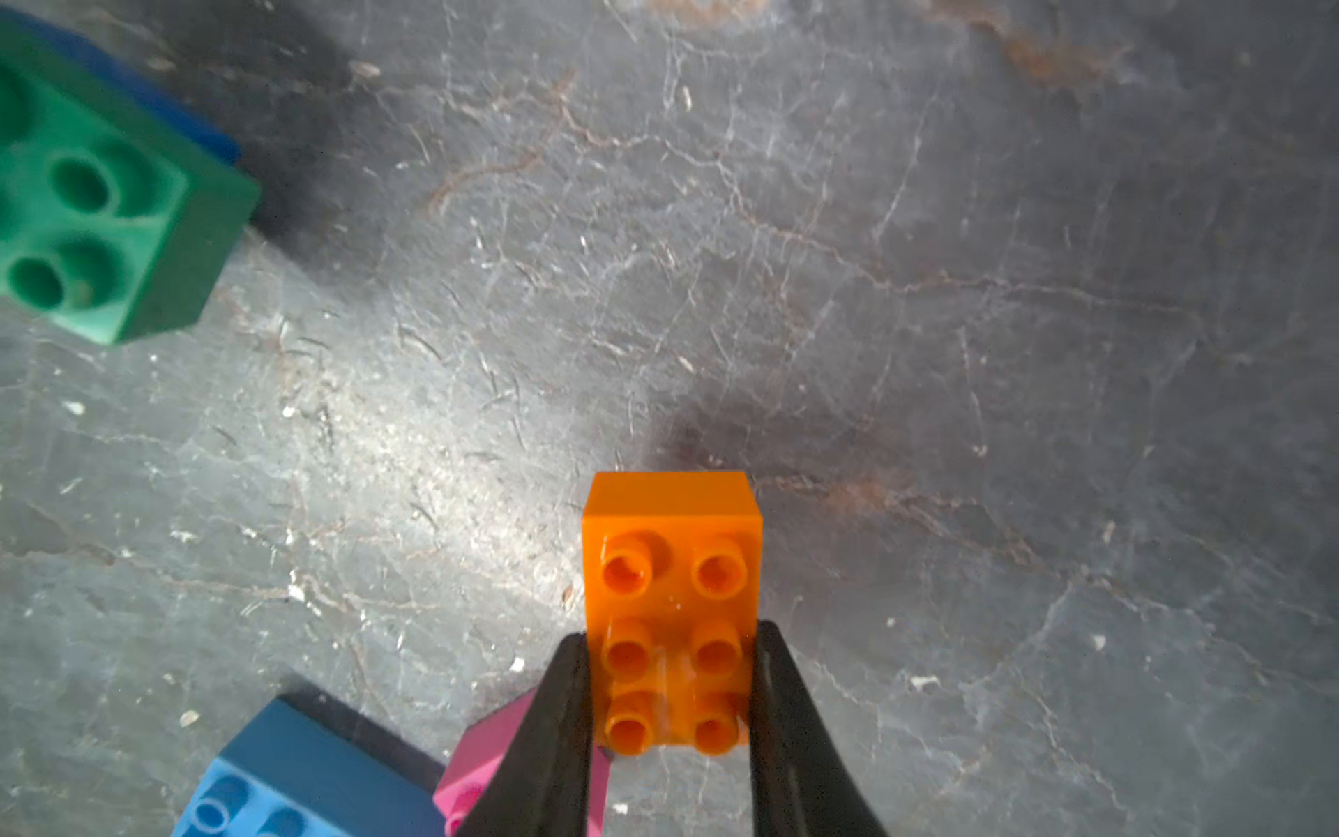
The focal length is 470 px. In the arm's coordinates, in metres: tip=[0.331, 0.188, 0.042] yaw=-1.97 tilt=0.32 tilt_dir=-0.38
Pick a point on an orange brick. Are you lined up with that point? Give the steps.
Orange brick: pixel (669, 551)
Where the gripper would land: (661, 673)
Gap right in the image: about 0.001 m
Gap up in the image: about 0.029 m
Image right, in the arm's axes = (cos(yaw), sin(yaw)) = (cos(-1.97), sin(-1.97)) = (-0.389, -0.921)
Image up, in the arm's axes = (-sin(yaw), cos(yaw)) = (0.921, -0.389)
Move = gap right * image right + gap up * image up = 0.001 * (-0.389, -0.921) + 0.029 * (0.921, -0.389) = (0.026, -0.012) m
Goal = tip + move = (0.331, 0.188) + (0.026, -0.012) = (0.357, 0.176) m
Length of the move = sqrt(0.026^2 + (-0.012)^2) = 0.029 m
Lined up (within 0.02 m)? 0.029 >= 0.02, so no
